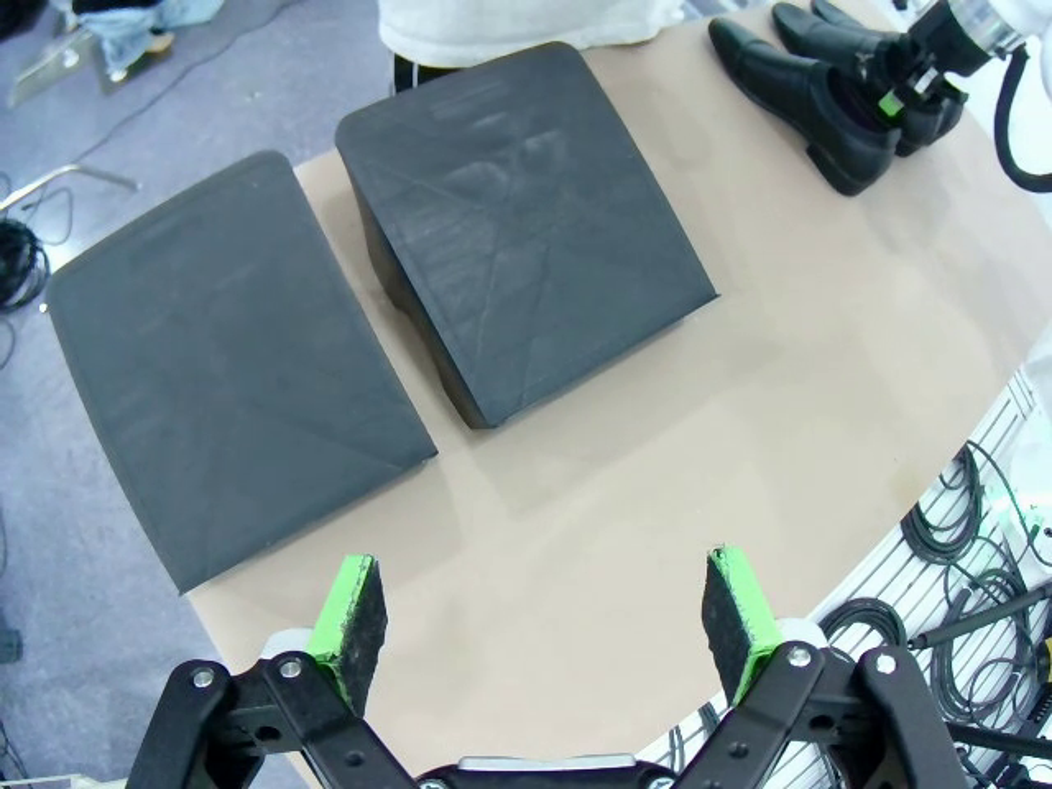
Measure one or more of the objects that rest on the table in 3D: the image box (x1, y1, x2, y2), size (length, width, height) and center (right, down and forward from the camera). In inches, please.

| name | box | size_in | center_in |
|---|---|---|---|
| black box | [48, 153, 436, 592] | [9.7, 8.3, 4.6] | [-8.4, -0.5, 15.4] |
| black box | [337, 44, 717, 427] | [9.5, 8.6, 4.6] | [-0.2, -4.9, 17.6] |

